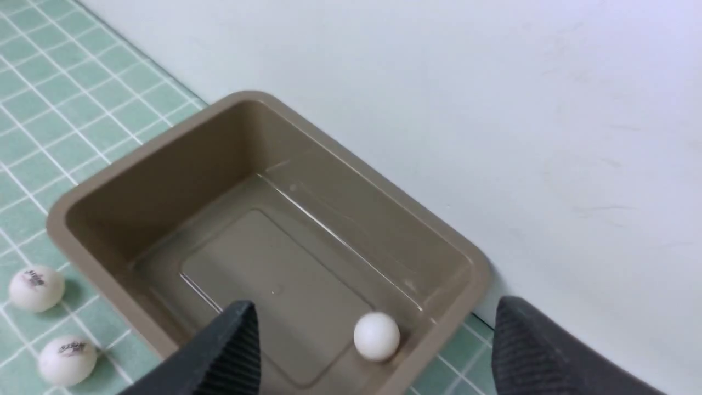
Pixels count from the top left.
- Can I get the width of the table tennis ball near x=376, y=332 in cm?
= 4.0
